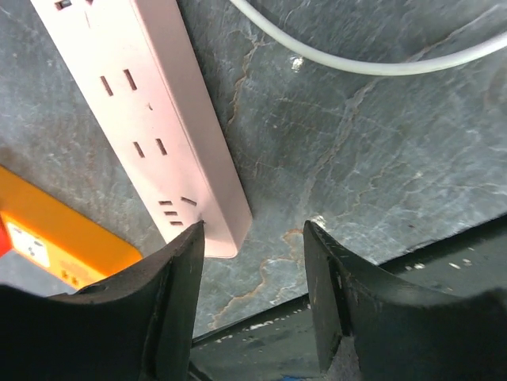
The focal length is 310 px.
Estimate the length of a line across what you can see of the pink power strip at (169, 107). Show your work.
Physical size ≈ 4.9 cm
Opposite edges: (109, 141), (205, 88)
Size in pixels = √((205 - 109)² + (141 - 88)²) = 110 px
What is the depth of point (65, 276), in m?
0.245
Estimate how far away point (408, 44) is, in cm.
10.3
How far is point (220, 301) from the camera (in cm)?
23.5
